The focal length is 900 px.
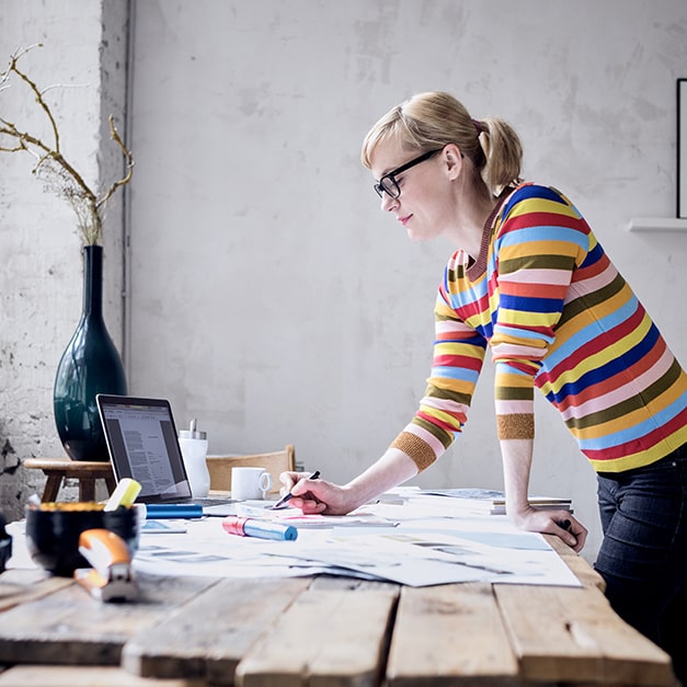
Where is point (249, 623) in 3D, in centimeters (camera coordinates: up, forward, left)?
(-23, 74, 8)

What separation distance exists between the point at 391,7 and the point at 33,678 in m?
3.50

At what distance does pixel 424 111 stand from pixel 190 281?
213 cm

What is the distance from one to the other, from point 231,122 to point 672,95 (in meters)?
1.79

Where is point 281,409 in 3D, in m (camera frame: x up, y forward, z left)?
(-0.27, 3.65, 0.25)

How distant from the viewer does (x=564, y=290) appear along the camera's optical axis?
4.84 feet

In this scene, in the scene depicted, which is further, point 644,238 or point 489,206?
point 644,238

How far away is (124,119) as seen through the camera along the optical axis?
3.67m

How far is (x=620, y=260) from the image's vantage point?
3.63 meters

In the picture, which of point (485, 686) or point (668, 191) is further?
point (668, 191)

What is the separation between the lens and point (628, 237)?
3637mm

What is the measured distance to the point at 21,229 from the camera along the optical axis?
3.39 m

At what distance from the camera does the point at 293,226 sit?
3.70 m

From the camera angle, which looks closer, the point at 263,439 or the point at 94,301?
the point at 94,301

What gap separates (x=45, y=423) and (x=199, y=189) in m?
1.12

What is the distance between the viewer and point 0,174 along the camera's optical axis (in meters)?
3.42

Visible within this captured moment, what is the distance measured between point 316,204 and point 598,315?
231 cm

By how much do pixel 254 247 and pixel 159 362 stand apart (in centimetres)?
61

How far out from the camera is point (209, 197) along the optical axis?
3.71 metres

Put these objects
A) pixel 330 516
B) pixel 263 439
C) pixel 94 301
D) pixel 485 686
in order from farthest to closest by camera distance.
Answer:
pixel 263 439
pixel 94 301
pixel 330 516
pixel 485 686

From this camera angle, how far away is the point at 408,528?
55.3 inches

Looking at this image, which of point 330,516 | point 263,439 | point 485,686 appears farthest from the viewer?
point 263,439

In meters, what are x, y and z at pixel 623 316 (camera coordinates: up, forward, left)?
(0.05, 1.51, -0.47)
